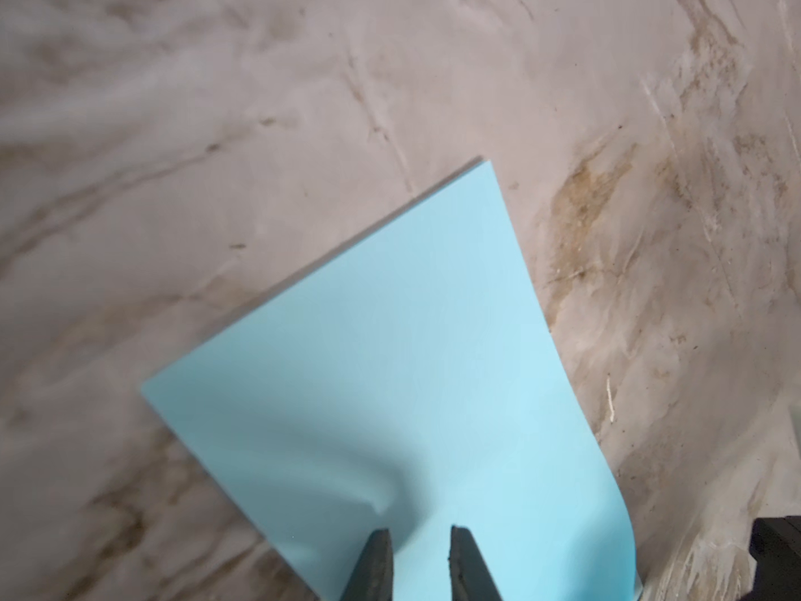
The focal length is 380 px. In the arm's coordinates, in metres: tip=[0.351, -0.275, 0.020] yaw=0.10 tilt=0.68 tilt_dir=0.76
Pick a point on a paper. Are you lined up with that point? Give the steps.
Paper: at (386, 344)
Where the gripper would land if lowered straight down: (397, 537)
Error right in the image ~ -0.004 m
Error up in the image ~ 0.049 m
Image right, in the arm's axes = (cos(yaw), sin(yaw)) = (cos(0.10), sin(0.10)) = (0.995, 0.100)
Image up, in the arm's axes = (-sin(yaw), cos(yaw)) = (-0.100, 0.995)
Move = error right * image right + error up * image up = -0.004 * (0.995, 0.100) + 0.049 * (-0.100, 0.995) = (-0.009, 0.048) m
Goal = tip + move = (0.351, -0.275) + (-0.009, 0.048) = (0.342, -0.227) m
Length of the move = sqrt((-0.009)**2 + 0.048**2) = 0.049 m
Lined up (within 0.02 m)? 0.049 >= 0.02, so no
